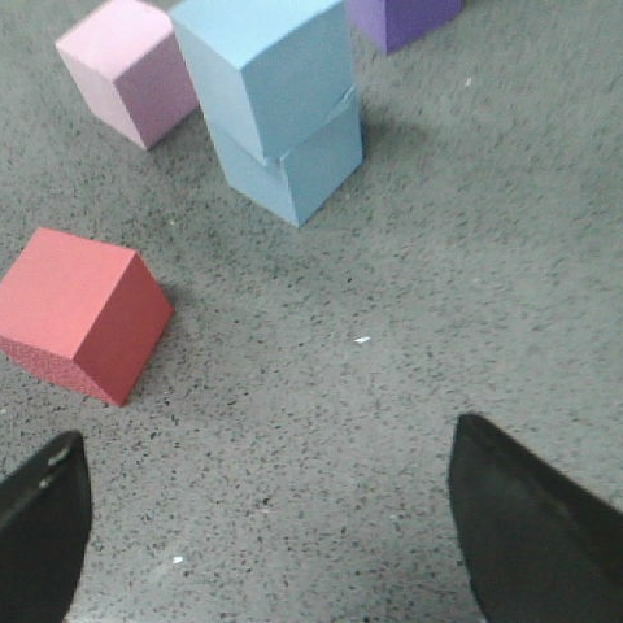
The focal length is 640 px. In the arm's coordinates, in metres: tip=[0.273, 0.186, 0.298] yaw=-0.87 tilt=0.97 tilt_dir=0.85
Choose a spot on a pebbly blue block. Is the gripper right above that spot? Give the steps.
Pebbly blue block: pixel (269, 61)
Going straight down, the gripper lands at: (373, 619)
Gap right in the image ~ -0.012 m
Gap up in the image ~ 0.204 m
Image right, in the arm's axes = (cos(yaw), sin(yaw)) = (cos(-0.87), sin(-0.87)) = (0.645, -0.764)
Image up, in the arm's axes = (-sin(yaw), cos(yaw)) = (0.764, 0.645)
Move = gap right * image right + gap up * image up = -0.012 * (0.645, -0.764) + 0.204 * (0.764, 0.645) = (0.148, 0.141) m
New position = tip + move = (0.273, 0.186) + (0.148, 0.141) = (0.421, 0.327) m
Distance to move = sqrt(0.148**2 + 0.141**2) = 0.204 m
Lined up (within 0.02 m)? 0.204 >= 0.02, so no
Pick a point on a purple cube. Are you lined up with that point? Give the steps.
Purple cube: pixel (392, 25)
Going straight down, the gripper lands at: (373, 619)
Gap right in the image ~ 0.051 m
Gap up in the image ~ 0.341 m
Image right, in the arm's axes = (cos(yaw), sin(yaw)) = (cos(-0.87), sin(-0.87)) = (0.645, -0.764)
Image up, in the arm's axes = (-sin(yaw), cos(yaw)) = (0.764, 0.645)
Move = gap right * image right + gap up * image up = 0.051 * (0.645, -0.764) + 0.341 * (0.764, 0.645) = (0.293, 0.181) m
New position = tip + move = (0.273, 0.186) + (0.293, 0.181) = (0.566, 0.367) m
Distance to move = sqrt(0.293**2 + 0.181**2) = 0.344 m
Lined up (within 0.02 m)? 0.344 >= 0.02, so no
